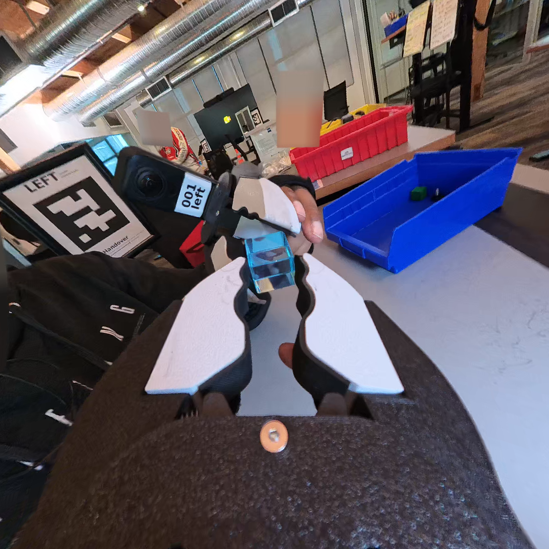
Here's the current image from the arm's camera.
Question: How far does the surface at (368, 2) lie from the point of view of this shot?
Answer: 4.32 meters.

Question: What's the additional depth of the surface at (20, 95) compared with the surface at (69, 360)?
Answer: 2.88 meters.

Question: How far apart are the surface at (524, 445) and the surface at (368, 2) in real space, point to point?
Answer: 6.84 meters.

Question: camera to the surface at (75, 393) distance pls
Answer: 0.28 meters.

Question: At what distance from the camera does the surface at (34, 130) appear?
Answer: 4.27 meters.

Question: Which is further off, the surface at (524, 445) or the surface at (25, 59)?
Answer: The surface at (25, 59).

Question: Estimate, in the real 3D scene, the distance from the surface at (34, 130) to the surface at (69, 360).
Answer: 6.40 meters.

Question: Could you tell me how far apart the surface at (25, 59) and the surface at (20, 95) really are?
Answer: 0.85 meters.

